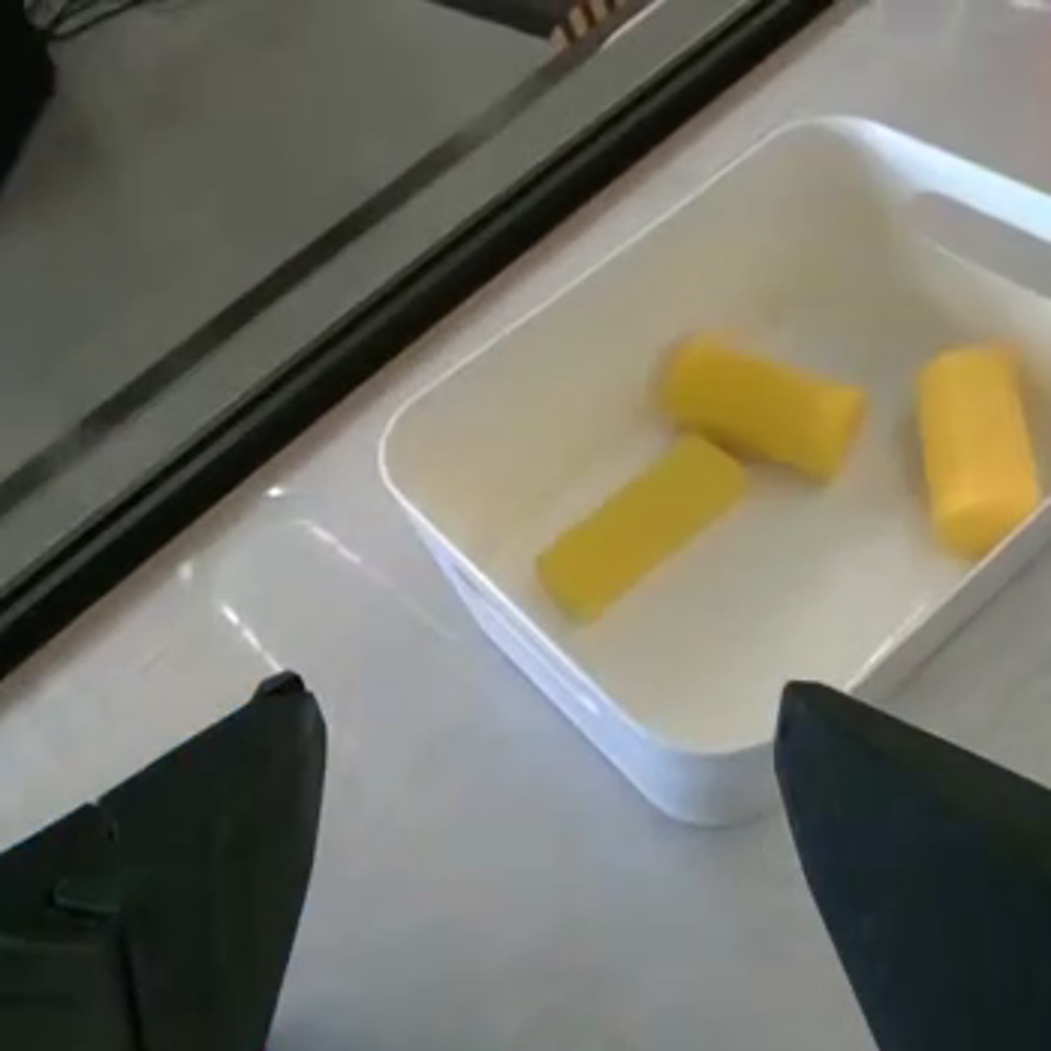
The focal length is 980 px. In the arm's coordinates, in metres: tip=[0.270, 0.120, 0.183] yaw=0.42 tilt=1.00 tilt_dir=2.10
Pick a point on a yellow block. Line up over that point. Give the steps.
Yellow block: at (688, 486)
Going straight down, the gripper lands at: (622, 1042)
Gap right in the image ~ 0.038 m
Gap up in the image ~ 0.164 m
Image right, in the arm's axes = (cos(yaw), sin(yaw)) = (cos(0.42), sin(0.42)) = (0.913, 0.408)
Image up, in the arm's axes = (-sin(yaw), cos(yaw)) = (-0.408, 0.913)
Move = gap right * image right + gap up * image up = 0.038 * (0.913, 0.408) + 0.164 * (-0.408, 0.913) = (-0.032, 0.165) m
New position = tip + move = (0.270, 0.120) + (-0.032, 0.165) = (0.238, 0.285) m
Distance to move = sqrt((-0.032)**2 + 0.165**2) = 0.168 m
Lined up before the move (within 0.02 m)? 0.168 >= 0.02, so no
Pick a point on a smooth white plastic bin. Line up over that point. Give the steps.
Smooth white plastic bin: at (796, 260)
Going straight down, the gripper lands at: (622, 1042)
Gap right in the image ~ 0.085 m
Gap up in the image ~ 0.237 m
Image right, in the arm's axes = (cos(yaw), sin(yaw)) = (cos(0.42), sin(0.42)) = (0.913, 0.408)
Image up, in the arm's axes = (-sin(yaw), cos(yaw)) = (-0.408, 0.913)
Move = gap right * image right + gap up * image up = 0.085 * (0.913, 0.408) + 0.237 * (-0.408, 0.913) = (-0.019, 0.251) m
New position = tip + move = (0.270, 0.120) + (-0.019, 0.251) = (0.251, 0.371) m
Distance to move = sqrt((-0.019)**2 + 0.251**2) = 0.252 m
Lined up before the move (within 0.02 m)? 0.252 >= 0.02, so no
